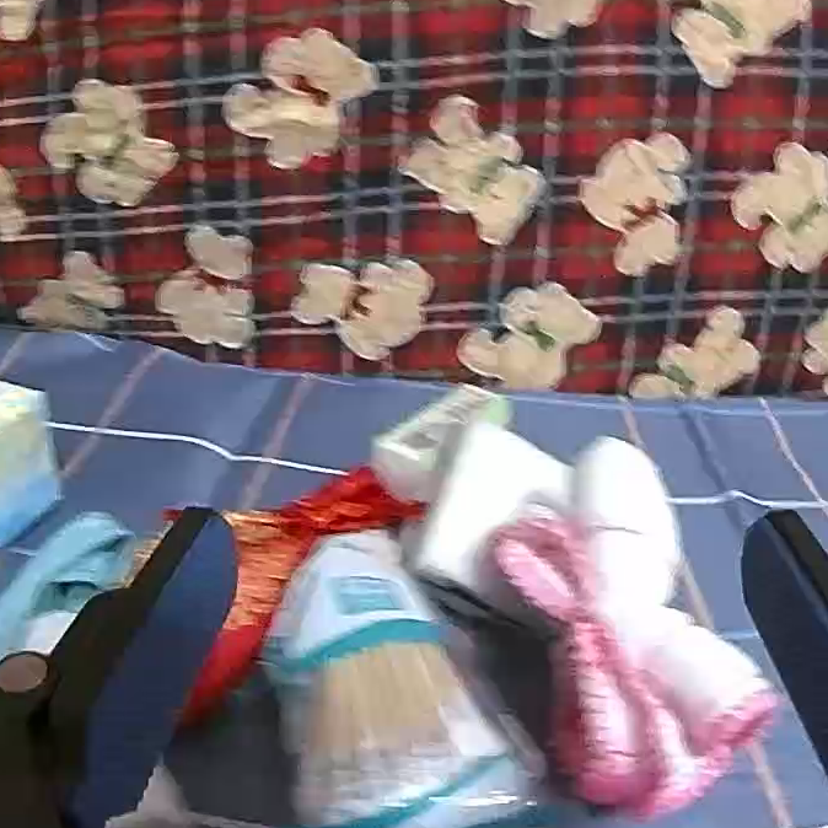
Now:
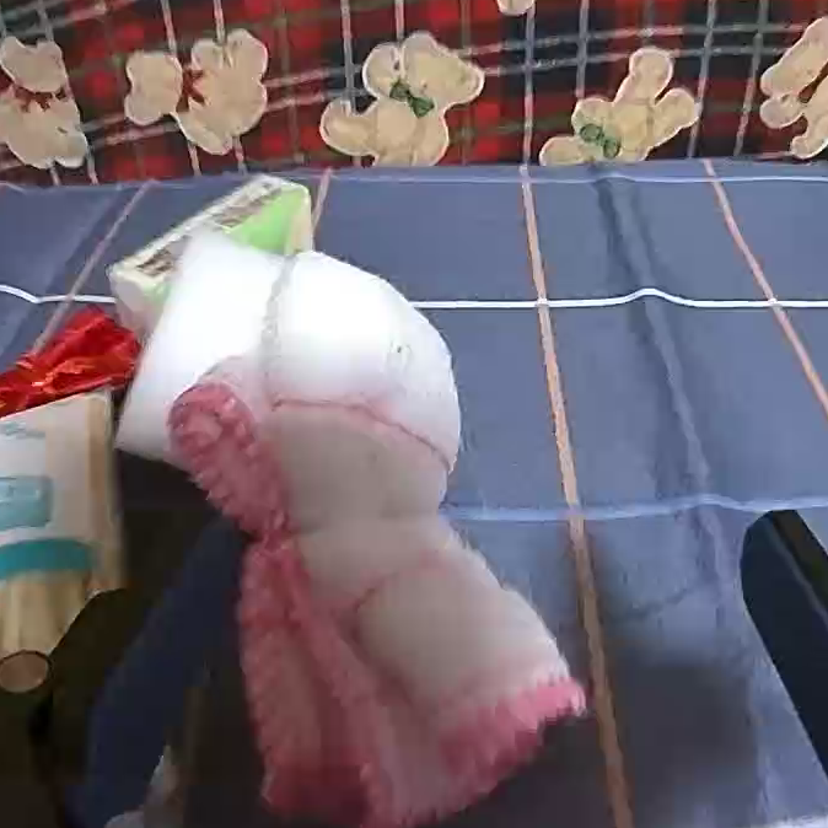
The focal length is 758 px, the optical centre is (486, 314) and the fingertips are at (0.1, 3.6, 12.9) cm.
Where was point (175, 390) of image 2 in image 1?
[481, 526]
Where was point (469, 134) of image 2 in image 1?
[580, 368]
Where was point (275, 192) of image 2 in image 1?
[486, 399]
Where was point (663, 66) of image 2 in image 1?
[736, 323]
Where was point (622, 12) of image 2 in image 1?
[709, 279]
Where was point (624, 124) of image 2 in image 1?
[699, 367]
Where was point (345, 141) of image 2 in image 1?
[479, 364]
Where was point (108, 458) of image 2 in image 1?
[409, 574]
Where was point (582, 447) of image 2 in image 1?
[707, 594]
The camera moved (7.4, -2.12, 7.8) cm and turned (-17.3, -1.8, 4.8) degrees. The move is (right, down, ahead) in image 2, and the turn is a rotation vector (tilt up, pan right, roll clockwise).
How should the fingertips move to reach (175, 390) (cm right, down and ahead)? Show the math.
Match in image 1: (481, 526)
Lens distortion: significant, but it mostly cancels in the depth
Corrected for the turn = (481, 526) rotated by (17.3, 1.8, -4.8) degrees = (512, 291)
Disparity in x = 512 - 175 = 337 px
Pixels from centre = 512 - 486 = 26 px
Depth = (focal length * move right - pixels from centre * move ahead) / disparity = (758 * 7.4 - 26 * 7.8) / 337 = (5609.2 - 202.8) / 337 = 5406.4 / 337 = 16.0 cm
Right of the camera ≈ -7.1 cm
Down from the camera ≈ 1.7 cm
Offset = (right, down, depth) - fingertips = (-7.1, 1.7, 16.0) - (0.1, 3.6, 12.9) = (-7.2, -1.9, 3.1) cm
Would closing now pinch that exact spot? no
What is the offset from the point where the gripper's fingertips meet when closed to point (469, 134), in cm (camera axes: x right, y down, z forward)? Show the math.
Match in image 1: (580, 368)
Lens distortion: small
Corrected for the turn = (580, 368) rotated by (17.3, 1.8, -4.8) degrees = (602, 126)
Disparity in x = 602 - 469 = 133 px
Pixels from centre = 602 - 486 = 116 px
Depth = (focal length * move right - pixels from centre * move ahead) / disparity = (758 * 7.4 - 116 * 7.8) / 133 = (5609.2 - 904.8) / 133 = 4704.4 / 133 = 35.4 cm
Right of the camera ≈ -0.8 cm
Down from the camera ≈ -8.6 cm
Offset = (right, down, depth) - fingertips = (-0.8, -8.6, 35.4) - (0.1, 3.6, 12.9) = (-0.9, -12.2, 22.5) cm
Would closing now pinch that exact spot? no
